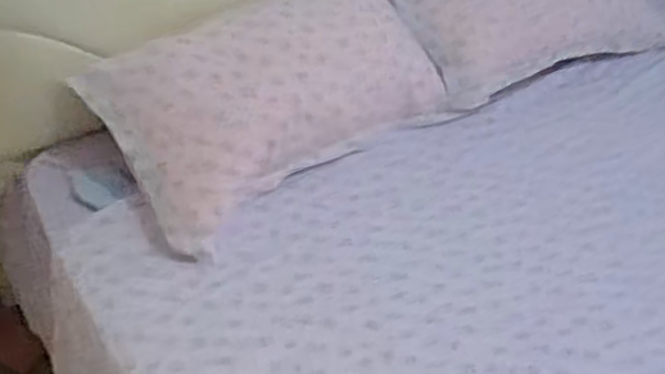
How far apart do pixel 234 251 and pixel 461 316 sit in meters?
0.402

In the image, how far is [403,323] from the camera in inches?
48.29

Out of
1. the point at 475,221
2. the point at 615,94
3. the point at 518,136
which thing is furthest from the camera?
the point at 615,94

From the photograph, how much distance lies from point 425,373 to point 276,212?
38.8cm

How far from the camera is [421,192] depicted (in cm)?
131.8

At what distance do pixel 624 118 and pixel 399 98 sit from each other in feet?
2.149

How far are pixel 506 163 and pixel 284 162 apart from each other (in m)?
0.458

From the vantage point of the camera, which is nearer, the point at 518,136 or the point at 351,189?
the point at 351,189

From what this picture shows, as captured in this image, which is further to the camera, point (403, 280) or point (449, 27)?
point (449, 27)

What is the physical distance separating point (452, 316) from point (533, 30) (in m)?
0.731

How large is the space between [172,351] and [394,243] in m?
0.414

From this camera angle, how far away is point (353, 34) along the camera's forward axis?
1344mm

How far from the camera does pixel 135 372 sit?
46.40 inches

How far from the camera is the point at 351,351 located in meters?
1.194

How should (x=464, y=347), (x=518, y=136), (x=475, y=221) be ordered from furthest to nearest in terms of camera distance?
1. (x=518, y=136)
2. (x=475, y=221)
3. (x=464, y=347)

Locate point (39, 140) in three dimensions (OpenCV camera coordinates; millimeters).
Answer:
(-566, -91, 1464)

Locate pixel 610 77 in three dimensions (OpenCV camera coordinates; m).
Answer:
(0.708, -0.277, 1.827)

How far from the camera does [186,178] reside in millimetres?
1299

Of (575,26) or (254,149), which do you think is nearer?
(254,149)

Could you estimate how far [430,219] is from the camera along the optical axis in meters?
1.311

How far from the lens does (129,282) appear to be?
1265 millimetres

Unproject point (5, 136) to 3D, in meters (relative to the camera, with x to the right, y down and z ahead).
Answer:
(-0.624, -0.097, 1.451)

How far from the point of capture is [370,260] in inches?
51.64
